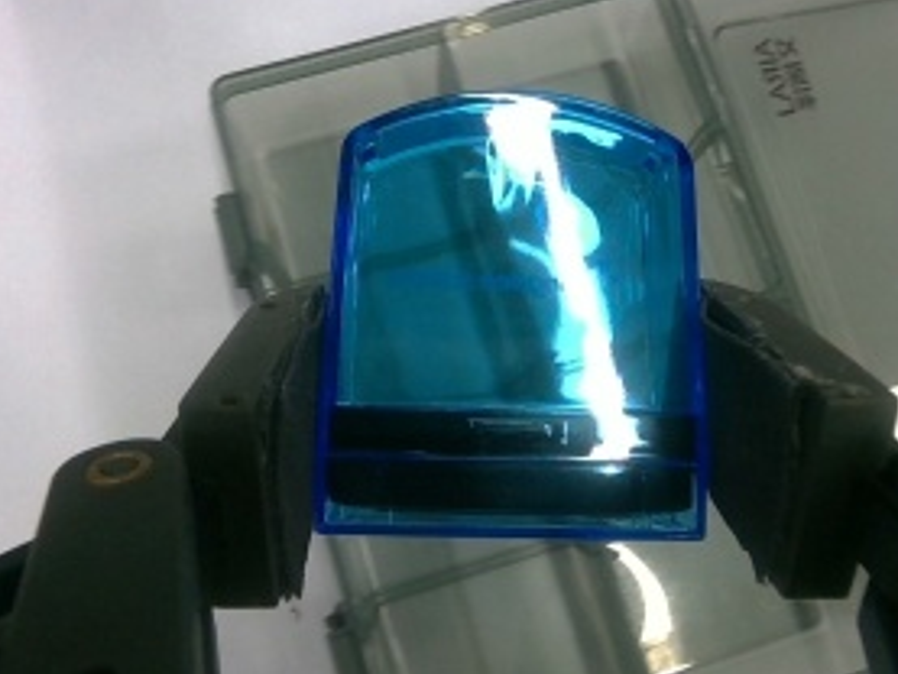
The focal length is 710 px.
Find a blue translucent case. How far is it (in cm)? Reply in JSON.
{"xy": [513, 426], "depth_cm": 8.7}
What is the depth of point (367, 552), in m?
0.21
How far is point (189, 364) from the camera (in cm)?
21.5
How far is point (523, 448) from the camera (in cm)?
8.7
